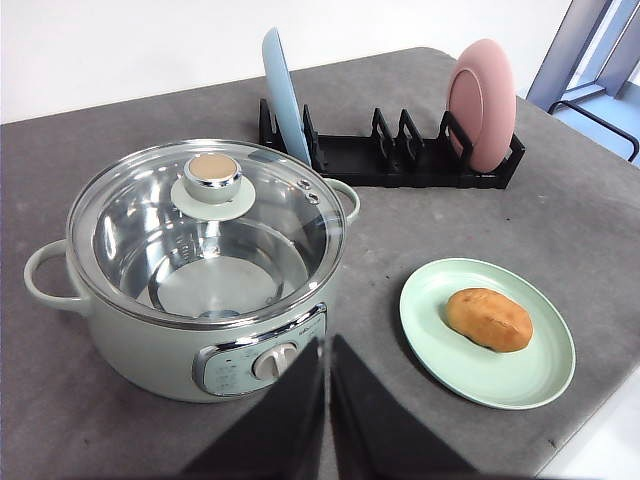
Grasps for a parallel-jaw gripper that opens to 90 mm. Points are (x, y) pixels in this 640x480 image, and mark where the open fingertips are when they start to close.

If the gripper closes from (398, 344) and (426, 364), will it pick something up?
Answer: No

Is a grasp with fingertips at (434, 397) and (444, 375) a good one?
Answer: Yes

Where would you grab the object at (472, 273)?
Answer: [[402, 364], [422, 344]]

